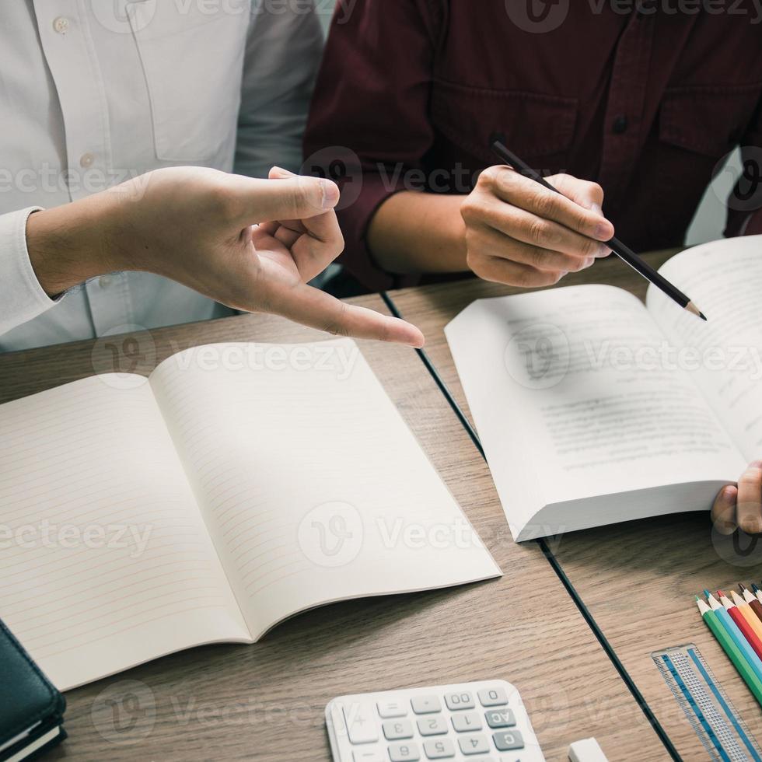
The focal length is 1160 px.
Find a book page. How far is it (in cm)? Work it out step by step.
Position in the image: (312, 480)
Edge pixels: (175, 357), (442, 586)
Size in the image = sqrt((442 - 175)**2 + (586 - 357)**2) = 352 px
Actual size ~ 18.5 cm
Depth = focal length * actual size / size in the image = 1160 * 18.5 / 352 = 61.0 cm
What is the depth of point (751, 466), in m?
0.624
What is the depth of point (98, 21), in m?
0.746
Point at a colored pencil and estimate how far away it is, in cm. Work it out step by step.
Position in the image: (610, 243)
Edge pixels: (491, 141), (704, 319)
Size in the image = sqrt((704 - 491)**2 + (319 - 141)**2) = 278 px
Actual size ~ 16.6 cm
Depth = focal length * actual size / size in the image = 1160 * 16.6 / 278 = 69.3 cm
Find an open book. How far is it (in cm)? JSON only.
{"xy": [189, 504], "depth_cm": 59.7}
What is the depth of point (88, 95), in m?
0.758
